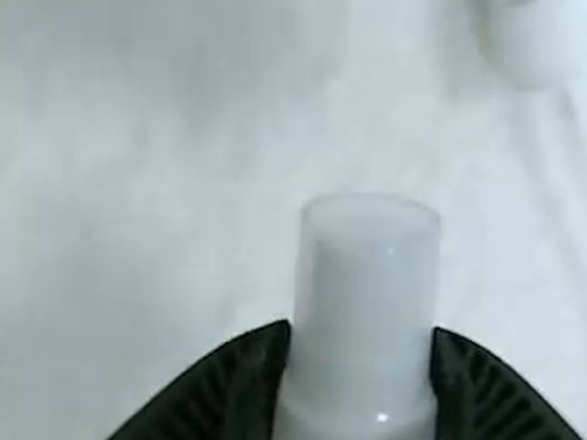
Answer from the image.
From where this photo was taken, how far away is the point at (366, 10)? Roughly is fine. 0.19 metres
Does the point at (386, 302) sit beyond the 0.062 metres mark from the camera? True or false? true
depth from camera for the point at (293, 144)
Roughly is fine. 0.19 metres
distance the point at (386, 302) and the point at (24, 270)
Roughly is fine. 0.10 metres
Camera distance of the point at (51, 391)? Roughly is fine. 0.20 metres
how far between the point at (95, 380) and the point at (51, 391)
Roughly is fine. 0.01 metres
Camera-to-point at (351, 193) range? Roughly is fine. 0.19 metres
